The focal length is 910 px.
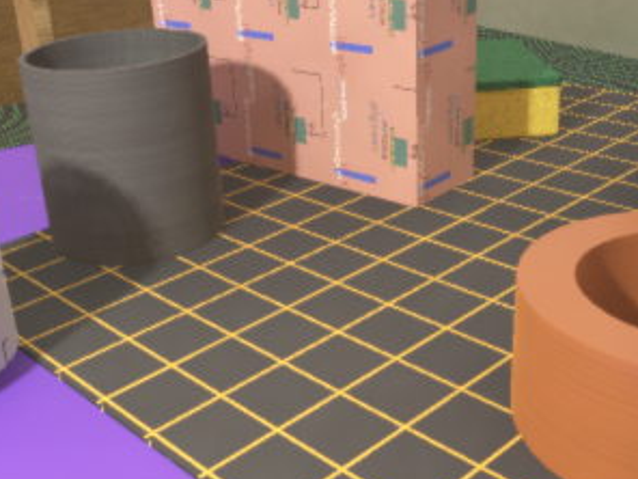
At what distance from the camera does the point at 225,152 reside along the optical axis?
21.64 inches

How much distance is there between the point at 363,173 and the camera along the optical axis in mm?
480

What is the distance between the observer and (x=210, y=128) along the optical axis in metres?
0.426

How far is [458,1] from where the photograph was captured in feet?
1.463

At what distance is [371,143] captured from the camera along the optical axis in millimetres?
469

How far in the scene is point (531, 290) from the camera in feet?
0.913

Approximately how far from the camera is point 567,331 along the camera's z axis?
10.07 inches

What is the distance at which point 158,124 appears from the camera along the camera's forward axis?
397 millimetres

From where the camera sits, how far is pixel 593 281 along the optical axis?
0.310 metres
